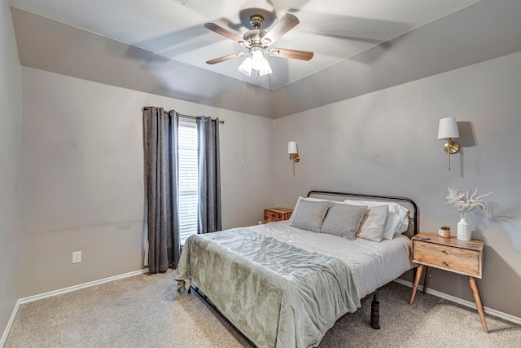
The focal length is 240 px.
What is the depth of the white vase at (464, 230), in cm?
243.2
